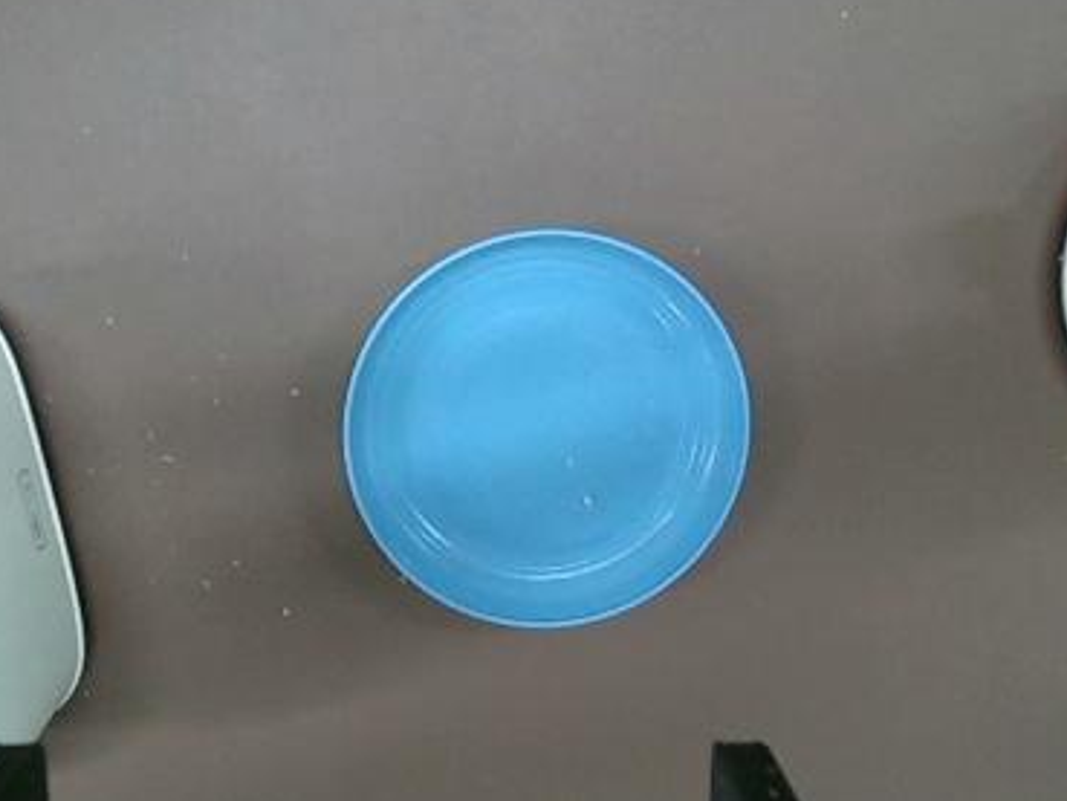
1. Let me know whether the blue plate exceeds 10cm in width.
yes
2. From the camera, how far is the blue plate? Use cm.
In camera coordinates, the blue plate has a depth of 55.9cm.
